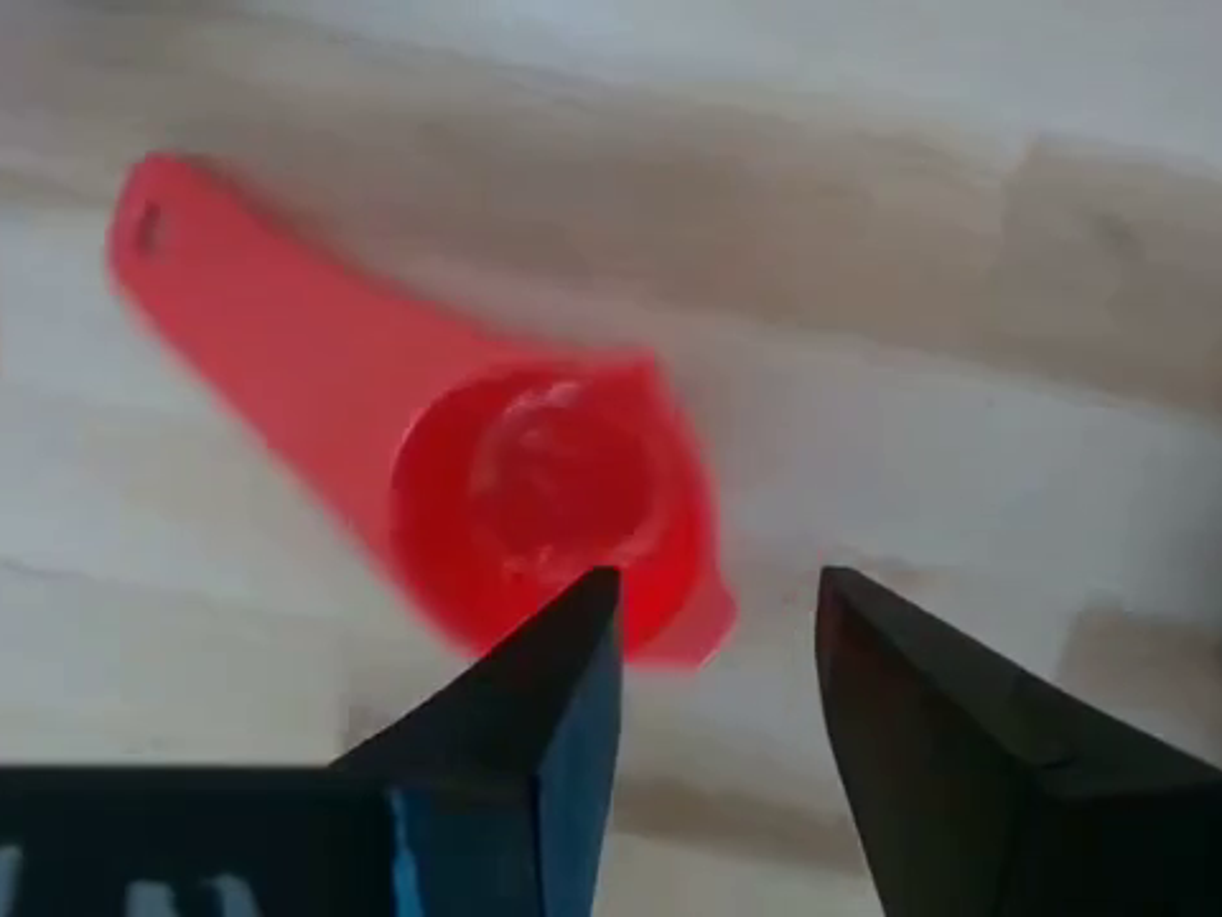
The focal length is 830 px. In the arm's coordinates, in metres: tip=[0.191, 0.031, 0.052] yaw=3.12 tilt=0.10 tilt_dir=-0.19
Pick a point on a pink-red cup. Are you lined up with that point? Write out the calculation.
Pink-red cup: pixel (533, 490)
Spot straight below the gripper: (729, 444)
Gap right in the image ≈ -0.039 m
Gap up in the image ≈ -0.007 m
Image right, in the arm's axes = (cos(yaw), sin(yaw)) = (cos(3.12), sin(3.12)) = (-1.000, 0.022)
Image up, in the arm's axes = (-sin(yaw), cos(yaw)) = (-0.022, -1.000)
Move = gap right * image right + gap up * image up = -0.039 * (-1.000, 0.022) + (-0.007) * (-0.022, -1.000) = (0.039, 0.006) m
New position = tip + move = (0.191, 0.031) + (0.039, 0.006) = (0.230, 0.037) m
Length of the move = sqrt(0.039^2 + 0.006^2) = 0.039 m
Lined up (within 0.02 m)? 0.039 >= 0.02, so no
